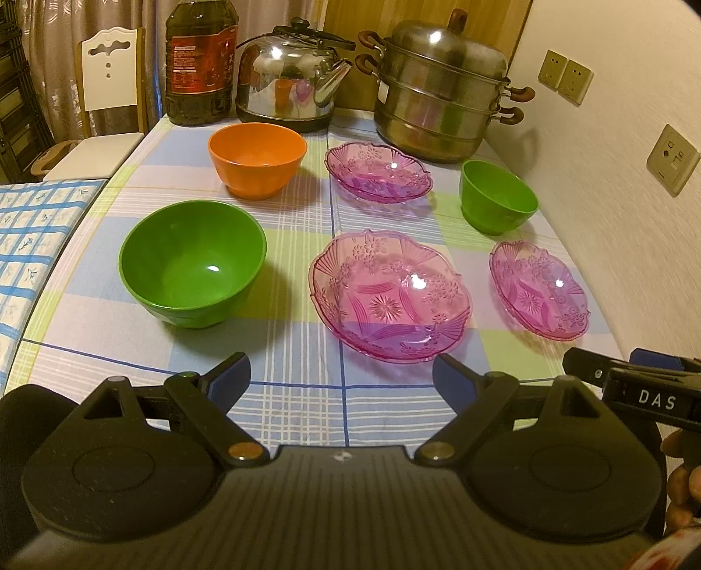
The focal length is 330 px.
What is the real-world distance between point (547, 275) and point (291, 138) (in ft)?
1.521

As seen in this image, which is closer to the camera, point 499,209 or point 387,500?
point 387,500

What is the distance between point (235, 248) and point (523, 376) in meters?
0.368

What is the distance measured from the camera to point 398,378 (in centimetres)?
32.2

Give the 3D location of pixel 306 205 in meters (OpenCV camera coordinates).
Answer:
(-0.053, -0.108, 0.489)

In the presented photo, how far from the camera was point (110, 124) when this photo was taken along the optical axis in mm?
1399

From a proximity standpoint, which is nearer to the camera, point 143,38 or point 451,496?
point 451,496

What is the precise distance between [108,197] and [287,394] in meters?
0.432

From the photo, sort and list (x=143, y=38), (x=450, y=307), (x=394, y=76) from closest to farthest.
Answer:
(x=450, y=307), (x=394, y=76), (x=143, y=38)

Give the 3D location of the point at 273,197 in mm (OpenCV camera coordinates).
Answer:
(-106, -121, 491)

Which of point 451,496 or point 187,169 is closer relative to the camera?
point 451,496

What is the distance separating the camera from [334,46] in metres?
0.582

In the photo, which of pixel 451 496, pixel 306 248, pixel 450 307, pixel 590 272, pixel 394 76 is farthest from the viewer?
pixel 394 76

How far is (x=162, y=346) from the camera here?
0.980 ft

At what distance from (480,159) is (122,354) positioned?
0.825 metres

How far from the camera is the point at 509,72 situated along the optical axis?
70.9cm

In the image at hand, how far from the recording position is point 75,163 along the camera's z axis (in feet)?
3.334

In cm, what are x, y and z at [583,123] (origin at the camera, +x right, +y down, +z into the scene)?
(49.1, -31.0, 47.3)

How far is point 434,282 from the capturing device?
0.380m

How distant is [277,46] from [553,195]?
662 millimetres

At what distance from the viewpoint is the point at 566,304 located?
40.9 centimetres

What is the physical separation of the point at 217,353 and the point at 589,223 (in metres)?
0.646

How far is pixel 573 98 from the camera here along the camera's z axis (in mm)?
487
